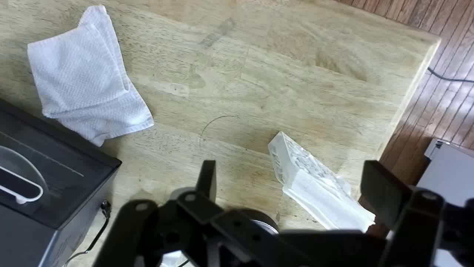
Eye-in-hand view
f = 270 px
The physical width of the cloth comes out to 0.170 metres.
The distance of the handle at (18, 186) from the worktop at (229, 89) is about 0.347 metres.
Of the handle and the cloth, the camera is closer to the handle.
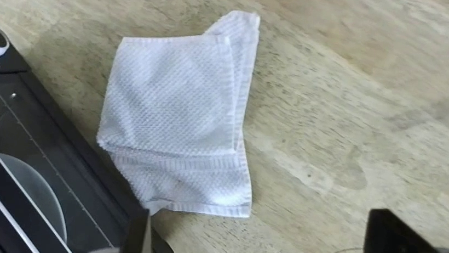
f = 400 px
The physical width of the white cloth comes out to 0.167 metres.
